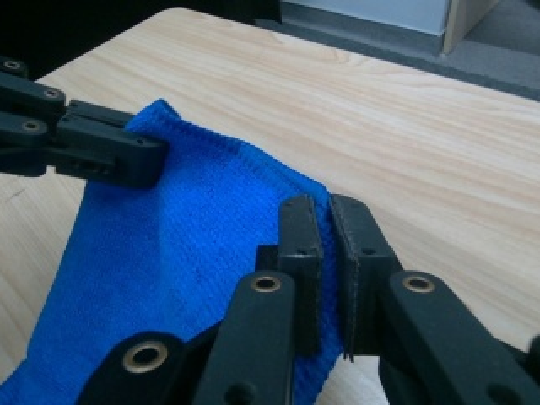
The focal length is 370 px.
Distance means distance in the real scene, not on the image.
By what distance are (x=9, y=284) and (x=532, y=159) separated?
1.177 ft

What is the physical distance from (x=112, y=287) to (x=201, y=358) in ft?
0.343

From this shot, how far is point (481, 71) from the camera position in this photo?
122.1 centimetres

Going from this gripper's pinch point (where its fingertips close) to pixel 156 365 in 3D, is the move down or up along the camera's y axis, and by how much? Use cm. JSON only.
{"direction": "down", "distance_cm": 1.7}

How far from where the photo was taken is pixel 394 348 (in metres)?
0.068

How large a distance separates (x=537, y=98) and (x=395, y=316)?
1351mm

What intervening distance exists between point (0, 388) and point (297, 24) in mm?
1801

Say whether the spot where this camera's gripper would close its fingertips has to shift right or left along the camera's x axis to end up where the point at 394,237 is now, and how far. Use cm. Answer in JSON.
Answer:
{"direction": "right", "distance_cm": 6.1}

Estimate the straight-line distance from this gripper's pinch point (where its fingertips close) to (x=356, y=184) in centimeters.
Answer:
14.7

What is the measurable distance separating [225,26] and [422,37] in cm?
117.0

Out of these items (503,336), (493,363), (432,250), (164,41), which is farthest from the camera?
(164,41)

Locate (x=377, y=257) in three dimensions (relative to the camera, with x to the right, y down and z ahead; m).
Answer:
(0.022, 0.011, 0.074)

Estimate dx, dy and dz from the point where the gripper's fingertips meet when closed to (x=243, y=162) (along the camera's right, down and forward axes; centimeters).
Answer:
(-2.4, -2.1, 2.7)

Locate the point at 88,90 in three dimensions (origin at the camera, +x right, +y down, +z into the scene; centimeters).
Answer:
(-19.1, -11.9, 39.6)

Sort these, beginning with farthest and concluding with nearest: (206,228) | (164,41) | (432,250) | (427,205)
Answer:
(164,41), (427,205), (432,250), (206,228)

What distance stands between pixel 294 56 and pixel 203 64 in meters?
0.097

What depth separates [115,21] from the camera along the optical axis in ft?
3.824

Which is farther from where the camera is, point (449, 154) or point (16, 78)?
point (449, 154)

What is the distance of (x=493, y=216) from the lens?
0.215 m

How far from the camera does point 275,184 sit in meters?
0.121

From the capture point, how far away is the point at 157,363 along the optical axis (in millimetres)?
54

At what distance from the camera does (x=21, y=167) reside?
0.132m

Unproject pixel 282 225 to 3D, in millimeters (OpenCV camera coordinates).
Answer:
(3, 5, 86)

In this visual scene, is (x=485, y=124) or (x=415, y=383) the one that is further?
(x=485, y=124)

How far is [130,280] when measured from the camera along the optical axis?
14.6 centimetres

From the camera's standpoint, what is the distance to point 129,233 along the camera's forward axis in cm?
15.5

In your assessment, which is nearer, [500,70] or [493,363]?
[493,363]
